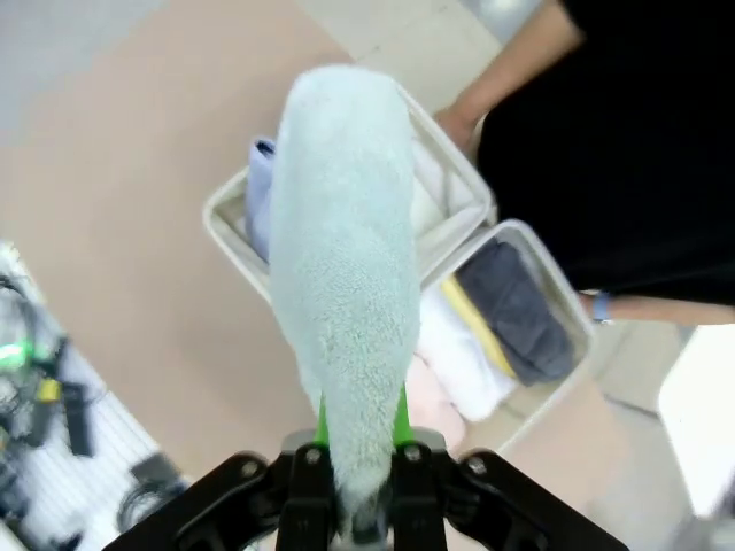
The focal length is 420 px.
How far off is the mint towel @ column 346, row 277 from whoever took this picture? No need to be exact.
14cm
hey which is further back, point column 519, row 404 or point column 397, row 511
Point column 519, row 404
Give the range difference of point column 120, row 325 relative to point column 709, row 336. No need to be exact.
-23cm
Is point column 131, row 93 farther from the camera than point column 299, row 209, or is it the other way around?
Point column 131, row 93
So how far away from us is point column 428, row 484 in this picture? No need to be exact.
9cm
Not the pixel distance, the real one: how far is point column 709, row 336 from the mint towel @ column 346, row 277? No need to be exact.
101cm
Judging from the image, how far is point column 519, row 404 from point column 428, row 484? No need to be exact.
48cm
